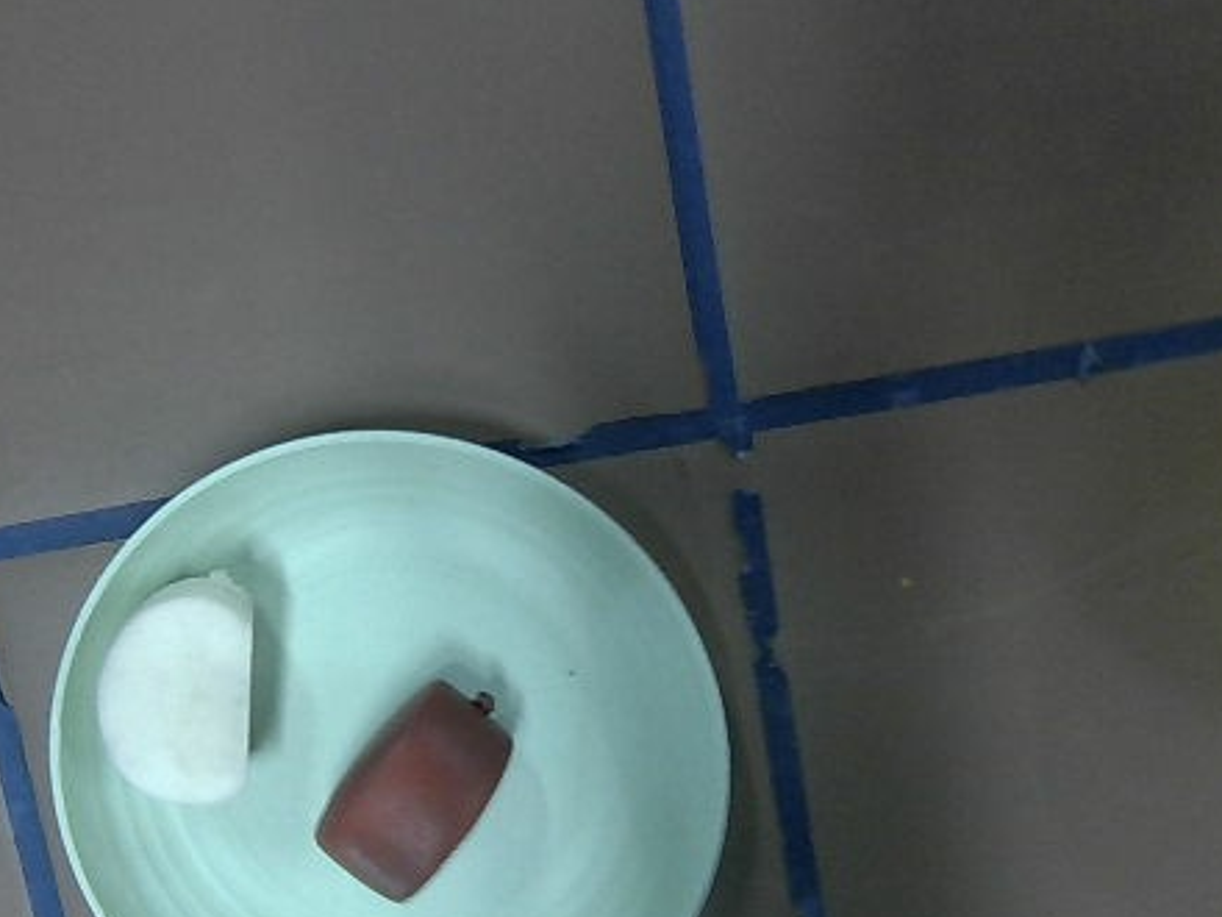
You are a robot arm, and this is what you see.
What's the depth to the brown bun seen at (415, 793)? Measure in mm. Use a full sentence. The camera sees the brown bun seen at (415, 793) at a depth of 354 mm.
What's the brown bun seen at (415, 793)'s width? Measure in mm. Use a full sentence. For the brown bun seen at (415, 793), the width is 35 mm.
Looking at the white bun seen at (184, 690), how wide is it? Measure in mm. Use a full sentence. For the white bun seen at (184, 690), the width is 43 mm.
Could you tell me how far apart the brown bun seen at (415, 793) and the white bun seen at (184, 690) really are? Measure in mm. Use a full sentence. The distance from the brown bun seen at (415, 793) to the white bun seen at (184, 690) is 71 mm.
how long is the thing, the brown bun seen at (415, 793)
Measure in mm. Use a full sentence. In real life, the brown bun seen at (415, 793) is about 61 mm long.
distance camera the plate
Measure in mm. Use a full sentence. The camera is separated from the plate by 368 mm.
